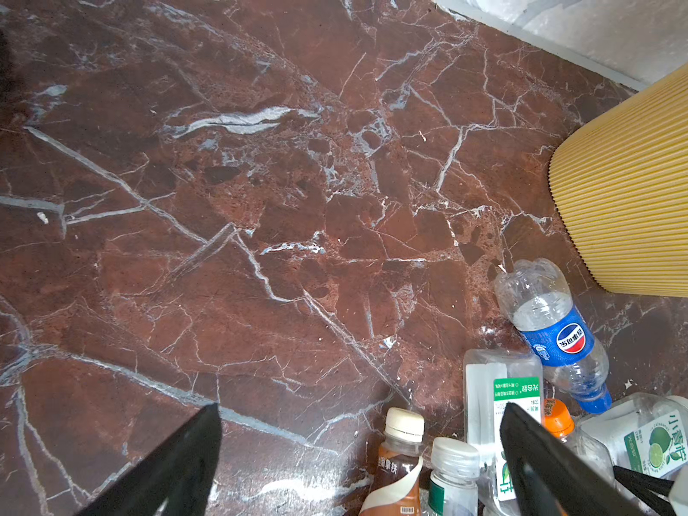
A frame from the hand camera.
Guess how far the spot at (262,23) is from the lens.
27.4 cm.
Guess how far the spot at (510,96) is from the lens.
34.2 cm.
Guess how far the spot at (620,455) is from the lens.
27.7 cm.
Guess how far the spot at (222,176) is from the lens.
25.1 cm.
